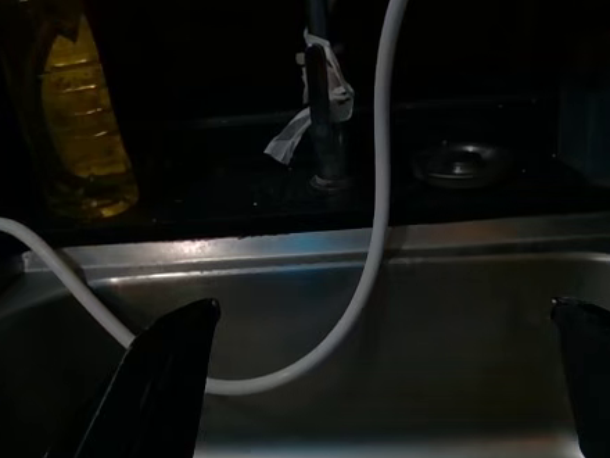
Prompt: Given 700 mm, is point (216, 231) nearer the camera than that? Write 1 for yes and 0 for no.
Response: 1

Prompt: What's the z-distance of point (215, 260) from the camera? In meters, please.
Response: 0.439

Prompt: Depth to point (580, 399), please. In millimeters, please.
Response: 94

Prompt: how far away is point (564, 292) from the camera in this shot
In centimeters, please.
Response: 40.2

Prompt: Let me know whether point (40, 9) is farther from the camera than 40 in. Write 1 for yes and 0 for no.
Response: 0

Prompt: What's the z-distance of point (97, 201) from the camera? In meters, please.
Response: 0.479

